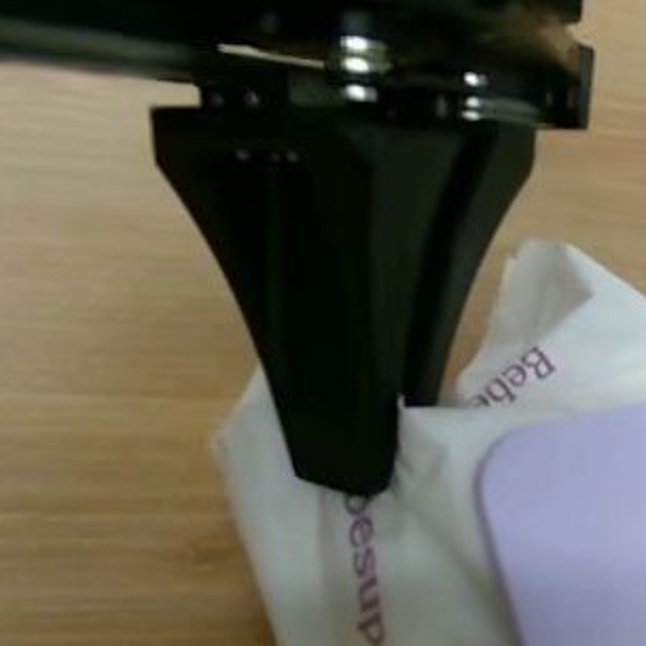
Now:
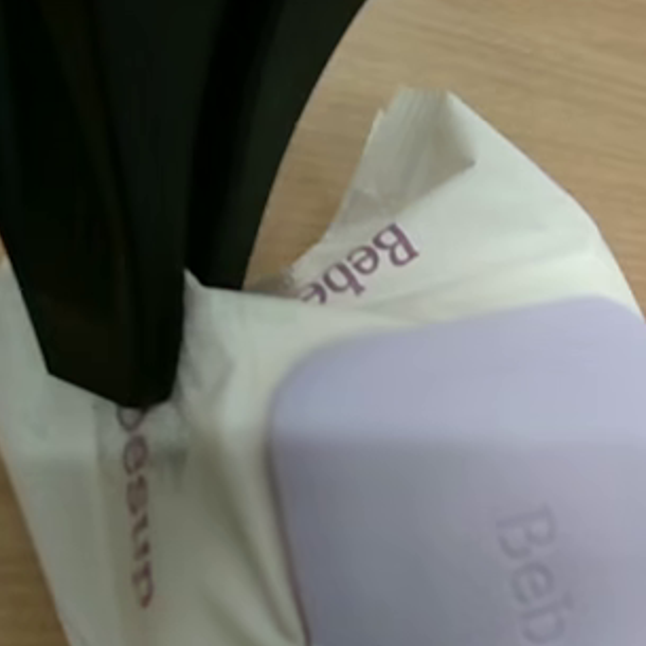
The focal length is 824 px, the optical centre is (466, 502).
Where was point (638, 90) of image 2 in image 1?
out of view
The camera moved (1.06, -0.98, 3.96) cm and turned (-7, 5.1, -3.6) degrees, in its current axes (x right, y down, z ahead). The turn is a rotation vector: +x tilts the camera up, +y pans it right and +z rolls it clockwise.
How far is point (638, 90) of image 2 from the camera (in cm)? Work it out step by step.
Match in image 1: out of view, so can't triangulate
Estimated depth ~ 25.4 cm
